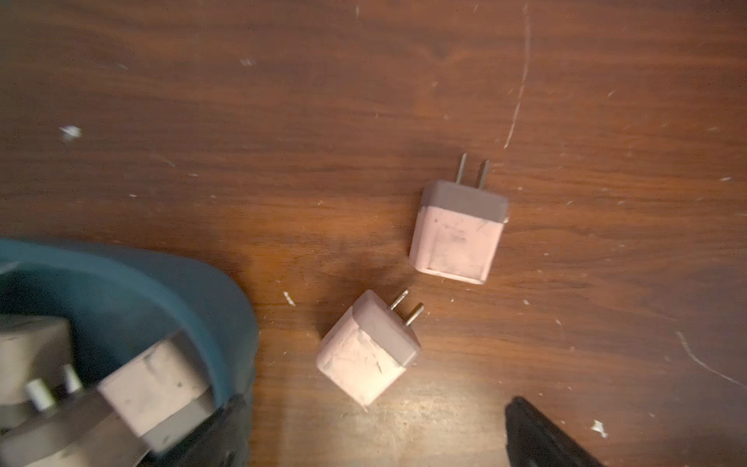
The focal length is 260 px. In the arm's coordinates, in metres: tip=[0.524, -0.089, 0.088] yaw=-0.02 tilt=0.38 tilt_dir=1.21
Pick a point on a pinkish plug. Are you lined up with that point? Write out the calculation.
Pinkish plug: at (369, 347)
Spot straight below the gripper: (363, 341)
Error right in the image ≈ 0.003 m
Error up in the image ≈ -0.003 m
Image right, in the arm's axes = (cos(yaw), sin(yaw)) = (cos(-0.02), sin(-0.02)) = (1.000, -0.020)
Image up, in the arm's axes = (-sin(yaw), cos(yaw)) = (0.020, 1.000)
Move = error right · image right + error up · image up = 0.003 · (1.000, -0.020) + (-0.003) · (0.020, 1.000) = (0.003, -0.003) m
Goal = tip + move = (0.524, -0.089) + (0.003, -0.003) = (0.527, -0.092) m
Distance to move = √(0.003² + (-0.003)²) = 0.004 m
Lined up (within 0.02 m)? 0.004 < 0.02, so yes
